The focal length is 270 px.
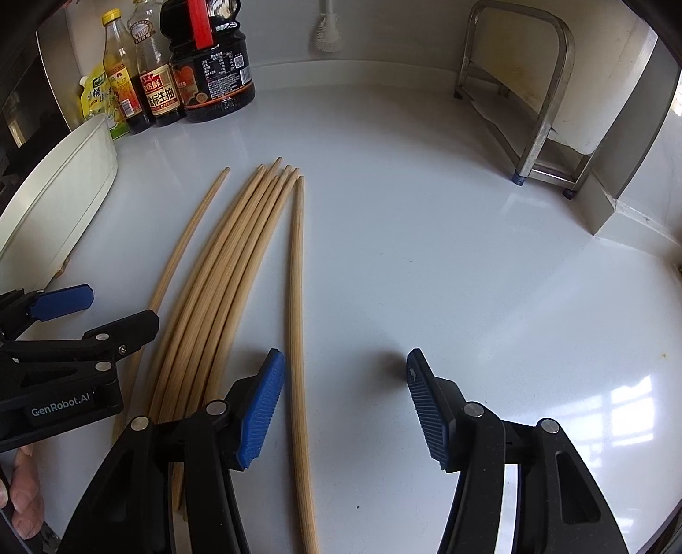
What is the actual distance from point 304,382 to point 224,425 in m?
0.052

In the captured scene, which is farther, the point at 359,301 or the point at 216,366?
the point at 359,301

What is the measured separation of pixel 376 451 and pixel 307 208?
14.6 centimetres

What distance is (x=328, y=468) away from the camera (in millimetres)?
96

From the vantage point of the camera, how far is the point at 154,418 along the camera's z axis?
100 mm

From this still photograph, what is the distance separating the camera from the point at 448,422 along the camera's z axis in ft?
0.219

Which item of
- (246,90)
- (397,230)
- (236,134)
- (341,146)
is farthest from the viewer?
(246,90)

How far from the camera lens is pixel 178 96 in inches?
10.38

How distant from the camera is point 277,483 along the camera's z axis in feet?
0.299

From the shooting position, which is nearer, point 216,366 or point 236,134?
point 216,366

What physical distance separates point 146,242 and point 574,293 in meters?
0.314

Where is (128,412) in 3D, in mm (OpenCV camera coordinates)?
(-120, 73, 102)

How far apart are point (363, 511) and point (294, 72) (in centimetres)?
45.4

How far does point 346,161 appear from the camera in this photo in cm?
20.1

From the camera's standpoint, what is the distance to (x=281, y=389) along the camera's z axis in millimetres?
114

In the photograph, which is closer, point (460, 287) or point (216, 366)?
point (216, 366)

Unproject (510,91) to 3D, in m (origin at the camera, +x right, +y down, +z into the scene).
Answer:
(0.242, -0.276, 0.266)

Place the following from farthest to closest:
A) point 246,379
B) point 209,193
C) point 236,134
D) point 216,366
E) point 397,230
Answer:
point 236,134, point 209,193, point 397,230, point 216,366, point 246,379

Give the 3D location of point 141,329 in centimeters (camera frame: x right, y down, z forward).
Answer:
(-10.1, 2.5, 10.8)

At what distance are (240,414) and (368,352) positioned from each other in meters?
0.068

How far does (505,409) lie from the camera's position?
10.4cm

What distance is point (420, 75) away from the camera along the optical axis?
0.952 feet

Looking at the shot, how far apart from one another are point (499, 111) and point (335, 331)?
0.316 meters
